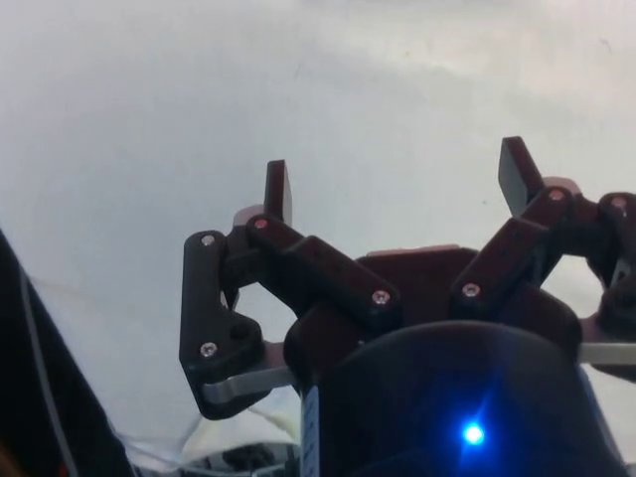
How far does the spot at pixel (242,169) lie from the point of view of this shot? Tell me briefly.
520 mm.
Is the spot at pixel (30,24) nearer than 200 mm to the camera or not? Write 1 for yes and 0 for no.
0
Depth to the spot at pixel (164,403), please. Tell me briefly.
About 747 mm from the camera.
Compared with the spot at pixel (338,39), is the spot at pixel (2,321) farther from the camera? Write 1 for yes and 0 for no.
1
Distance from the spot at pixel (2,321) to the spot at pixel (598,95)? Tell me briefly.
Looks like 622 mm.
distance the spot at pixel (338,39) and the spot at pixel (242,169)
Tell me briefly.
It's about 139 mm.
How far apart, point to point, are the spot at pixel (30,24) and the spot at pixel (164,403)? Tell me briefly.
Around 470 mm.
